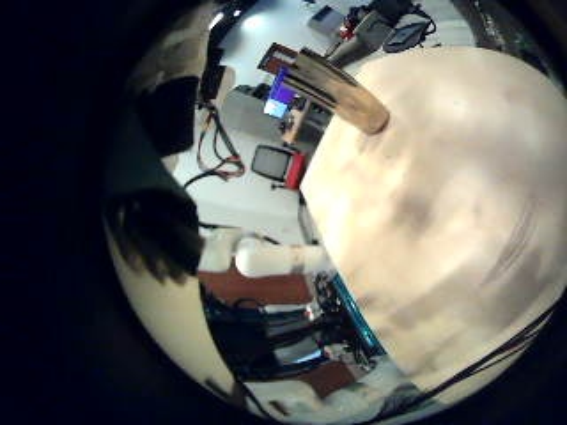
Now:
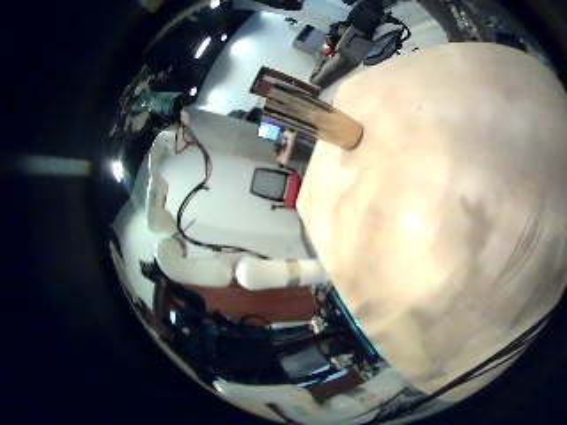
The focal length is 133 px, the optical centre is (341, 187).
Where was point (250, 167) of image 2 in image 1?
[252, 144]
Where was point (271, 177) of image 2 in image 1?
[274, 156]
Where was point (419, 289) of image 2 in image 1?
[435, 286]
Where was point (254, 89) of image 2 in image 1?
[262, 65]
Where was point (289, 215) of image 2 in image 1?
[289, 196]
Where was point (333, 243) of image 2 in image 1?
[343, 231]
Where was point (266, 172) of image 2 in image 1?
[269, 150]
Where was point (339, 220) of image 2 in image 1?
[352, 207]
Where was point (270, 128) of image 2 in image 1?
[276, 105]
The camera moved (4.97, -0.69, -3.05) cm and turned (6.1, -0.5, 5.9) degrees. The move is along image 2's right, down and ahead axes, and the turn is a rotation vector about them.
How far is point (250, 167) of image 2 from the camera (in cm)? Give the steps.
Same point in image 1: (252, 144)
Lens distortion: too large to triangulate
Depth ≈ 221.8 cm
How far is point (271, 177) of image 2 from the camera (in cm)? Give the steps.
Same point in image 1: (274, 156)
Lens distortion: small
Without the rotation = (274, 156) rotated by (-6.1, 0.5, -5.9) degrees = (274, 177)
Parallax in x = 274 - 271 = 3 px, too small to triangulate
Depth ≈ 175.4 cm
